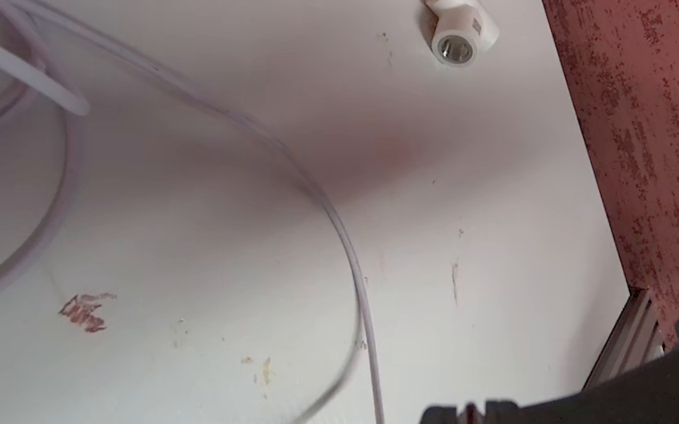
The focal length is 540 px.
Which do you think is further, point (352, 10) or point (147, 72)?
point (352, 10)

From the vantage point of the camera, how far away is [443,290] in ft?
1.246

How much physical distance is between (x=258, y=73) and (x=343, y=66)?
6.7 cm

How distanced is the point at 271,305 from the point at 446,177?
0.578ft

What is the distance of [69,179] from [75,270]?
31 millimetres

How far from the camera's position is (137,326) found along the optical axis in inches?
9.54

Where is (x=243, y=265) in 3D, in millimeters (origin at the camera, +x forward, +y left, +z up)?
(278, 41, -21)

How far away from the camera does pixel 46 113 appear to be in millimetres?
231

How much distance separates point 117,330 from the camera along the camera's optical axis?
0.238m

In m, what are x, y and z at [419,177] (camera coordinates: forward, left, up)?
(0.382, -0.058, 0.024)

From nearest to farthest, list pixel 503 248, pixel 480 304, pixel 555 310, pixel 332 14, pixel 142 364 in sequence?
1. pixel 142 364
2. pixel 332 14
3. pixel 480 304
4. pixel 503 248
5. pixel 555 310

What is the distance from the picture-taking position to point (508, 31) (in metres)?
0.531

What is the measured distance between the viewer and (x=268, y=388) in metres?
0.277

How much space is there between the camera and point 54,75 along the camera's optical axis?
0.232 meters

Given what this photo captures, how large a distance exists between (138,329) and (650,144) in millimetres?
634

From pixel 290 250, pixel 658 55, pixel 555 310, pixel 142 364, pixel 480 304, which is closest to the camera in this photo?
pixel 142 364

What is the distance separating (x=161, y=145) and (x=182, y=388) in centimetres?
9.5

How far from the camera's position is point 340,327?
312 millimetres

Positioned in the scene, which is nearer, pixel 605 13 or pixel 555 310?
pixel 555 310

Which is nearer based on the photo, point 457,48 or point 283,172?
point 283,172

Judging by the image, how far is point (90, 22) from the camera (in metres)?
0.246

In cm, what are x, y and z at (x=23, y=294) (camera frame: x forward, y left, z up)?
(22.0, 10.2, -2.3)

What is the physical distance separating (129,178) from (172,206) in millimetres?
20
